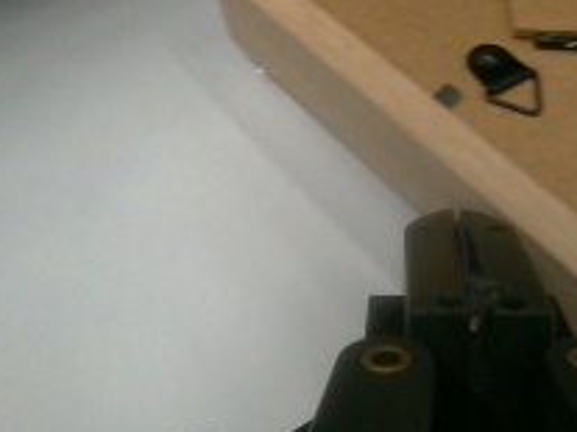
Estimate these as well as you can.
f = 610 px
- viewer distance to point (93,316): 13.2 cm
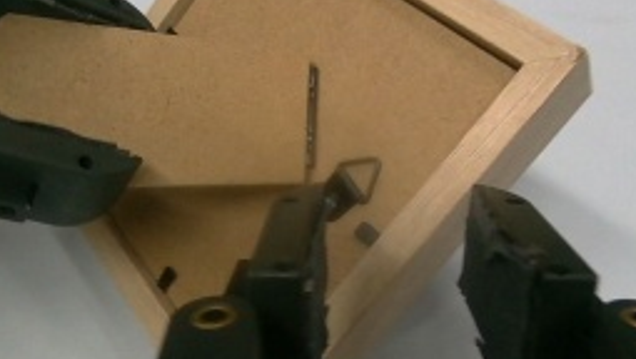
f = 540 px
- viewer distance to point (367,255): 12.1 cm
